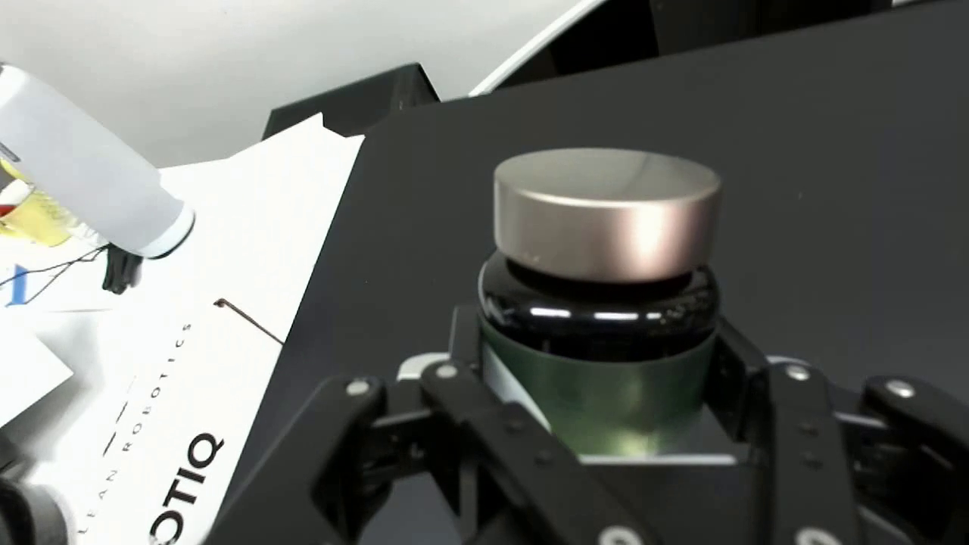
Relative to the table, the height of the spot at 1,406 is 14.5 cm.
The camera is 39.8 cm above the table.
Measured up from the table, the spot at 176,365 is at 9.2 cm.
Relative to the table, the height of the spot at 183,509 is 4.0 cm.
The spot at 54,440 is 9.1 cm above the table.
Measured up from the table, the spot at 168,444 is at 7.7 cm.
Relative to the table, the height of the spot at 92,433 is 9.2 cm.
